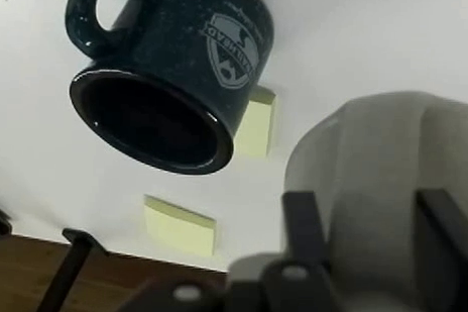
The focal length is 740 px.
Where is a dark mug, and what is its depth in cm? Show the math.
Pixel: (163, 87)
Edge pixels: (66, 24), (251, 92)
Span in pixels = sqrt((251 - 66)**2 + (92 - 24)**2) = 197 px
True span ~ 11.3 cm
Depth = focal length * true span / span in pixels = 740 * 11.3 / 197 = 42.4 cm
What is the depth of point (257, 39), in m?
0.449
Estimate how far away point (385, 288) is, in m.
0.162
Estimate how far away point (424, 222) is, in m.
0.164
